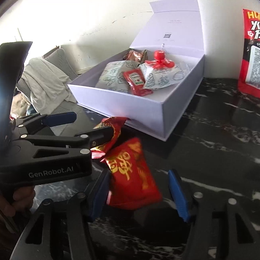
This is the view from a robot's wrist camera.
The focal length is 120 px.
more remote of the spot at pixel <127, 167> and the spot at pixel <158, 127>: The spot at pixel <158, 127>.
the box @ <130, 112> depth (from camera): 15 cm.
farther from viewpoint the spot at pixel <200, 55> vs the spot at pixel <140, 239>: The spot at pixel <200, 55>.
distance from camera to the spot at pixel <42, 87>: 59 cm.
